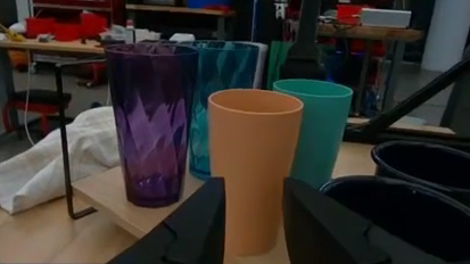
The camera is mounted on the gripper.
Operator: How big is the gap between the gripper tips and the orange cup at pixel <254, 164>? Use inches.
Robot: approx. 6.7 in
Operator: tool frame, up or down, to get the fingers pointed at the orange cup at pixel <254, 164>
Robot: down
